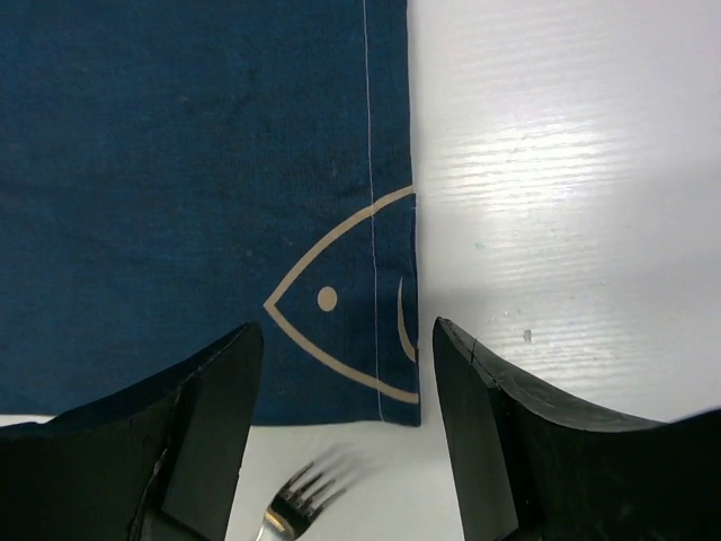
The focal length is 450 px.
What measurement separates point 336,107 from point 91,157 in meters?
0.129

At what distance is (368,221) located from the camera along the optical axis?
20.3 cm

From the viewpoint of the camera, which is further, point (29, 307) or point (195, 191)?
point (29, 307)

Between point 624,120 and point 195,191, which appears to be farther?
point 195,191

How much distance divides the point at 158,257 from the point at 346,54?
0.133 m

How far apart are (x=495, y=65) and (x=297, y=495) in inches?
8.84

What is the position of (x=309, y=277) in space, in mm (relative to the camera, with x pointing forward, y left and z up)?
(211, 25, -2)

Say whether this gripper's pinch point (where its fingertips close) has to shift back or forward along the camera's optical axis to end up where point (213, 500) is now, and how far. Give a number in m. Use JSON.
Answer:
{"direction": "back", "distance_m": 0.046}

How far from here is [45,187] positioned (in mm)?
230

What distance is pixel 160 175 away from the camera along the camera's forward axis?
0.218 metres

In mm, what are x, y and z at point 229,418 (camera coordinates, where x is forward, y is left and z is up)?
(114, 34, -37)

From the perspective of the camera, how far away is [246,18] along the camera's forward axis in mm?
202

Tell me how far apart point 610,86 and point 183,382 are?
0.193 meters

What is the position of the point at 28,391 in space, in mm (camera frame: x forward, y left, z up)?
(247, 188, -66)

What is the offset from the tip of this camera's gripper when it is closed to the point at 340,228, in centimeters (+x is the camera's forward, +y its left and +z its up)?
(5.6, 0.5, 4.0)

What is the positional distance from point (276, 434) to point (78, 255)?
0.457ft

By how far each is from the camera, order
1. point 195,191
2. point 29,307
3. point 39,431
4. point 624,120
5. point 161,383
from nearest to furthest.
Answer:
1. point 39,431
2. point 161,383
3. point 624,120
4. point 195,191
5. point 29,307

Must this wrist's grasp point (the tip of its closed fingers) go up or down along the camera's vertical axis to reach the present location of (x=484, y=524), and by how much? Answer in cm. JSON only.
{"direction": "down", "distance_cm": 3.3}

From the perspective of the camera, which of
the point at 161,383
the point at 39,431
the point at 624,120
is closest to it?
the point at 39,431

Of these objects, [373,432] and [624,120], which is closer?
[624,120]

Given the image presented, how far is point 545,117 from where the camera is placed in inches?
7.35

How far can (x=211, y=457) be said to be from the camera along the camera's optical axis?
0.101 m

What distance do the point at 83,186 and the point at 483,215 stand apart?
199 mm

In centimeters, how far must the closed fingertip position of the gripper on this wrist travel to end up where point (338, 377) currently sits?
7.2

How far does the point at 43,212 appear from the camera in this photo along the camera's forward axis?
0.232m

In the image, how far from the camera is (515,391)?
86 millimetres

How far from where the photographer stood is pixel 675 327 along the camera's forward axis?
0.617ft
